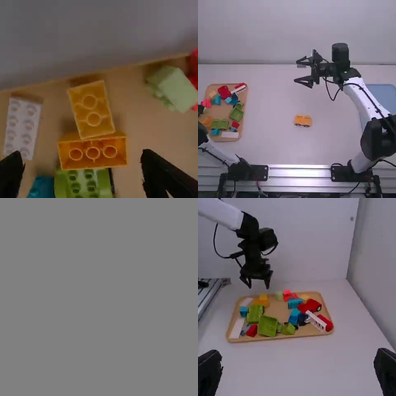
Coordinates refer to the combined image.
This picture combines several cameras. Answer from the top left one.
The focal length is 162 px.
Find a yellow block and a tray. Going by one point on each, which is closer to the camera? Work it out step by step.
Yellow block: pixel (91, 111), depth ≈ 14.1 cm
Tray: pixel (134, 116), depth ≈ 16.6 cm
Compare the depths: 14.1 < 16.6
Answer: yellow block
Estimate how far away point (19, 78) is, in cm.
16.4
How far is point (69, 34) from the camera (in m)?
0.152
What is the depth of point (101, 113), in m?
0.142
